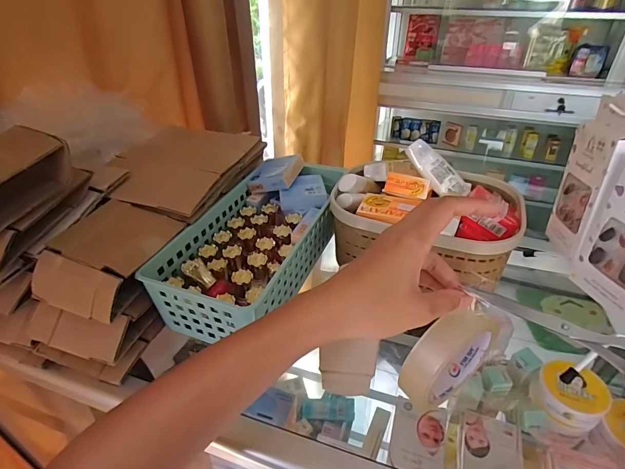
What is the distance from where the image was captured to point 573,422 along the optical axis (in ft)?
1.564

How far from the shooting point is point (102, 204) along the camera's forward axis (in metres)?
0.423

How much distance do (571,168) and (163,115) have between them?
25.99 inches

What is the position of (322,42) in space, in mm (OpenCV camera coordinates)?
(27, -521, 997)

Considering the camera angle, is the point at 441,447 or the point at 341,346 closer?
the point at 341,346

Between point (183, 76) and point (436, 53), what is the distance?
4.830 feet

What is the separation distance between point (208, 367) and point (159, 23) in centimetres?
60.3

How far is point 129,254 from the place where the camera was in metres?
0.369

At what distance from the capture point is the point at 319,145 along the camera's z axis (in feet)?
3.793

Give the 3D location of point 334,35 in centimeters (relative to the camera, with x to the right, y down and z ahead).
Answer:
(6.2, -56.9, 105.0)

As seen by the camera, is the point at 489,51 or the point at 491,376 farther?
the point at 489,51

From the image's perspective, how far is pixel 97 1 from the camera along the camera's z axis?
1.793ft

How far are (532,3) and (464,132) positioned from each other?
0.559 meters

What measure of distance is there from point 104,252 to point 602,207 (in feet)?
1.506

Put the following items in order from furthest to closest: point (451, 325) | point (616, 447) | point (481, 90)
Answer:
point (481, 90), point (616, 447), point (451, 325)

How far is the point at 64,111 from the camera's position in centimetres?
60.3

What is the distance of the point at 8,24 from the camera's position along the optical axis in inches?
19.92

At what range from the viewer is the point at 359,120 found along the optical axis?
142.4 centimetres

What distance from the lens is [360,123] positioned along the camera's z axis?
1430 mm

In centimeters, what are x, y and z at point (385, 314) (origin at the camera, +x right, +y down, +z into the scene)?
(4.6, 5.1, 23.3)

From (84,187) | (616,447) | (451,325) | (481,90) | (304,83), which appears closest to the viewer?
(451,325)

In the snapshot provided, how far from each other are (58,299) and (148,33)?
0.472 metres

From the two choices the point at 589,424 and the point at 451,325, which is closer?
the point at 451,325
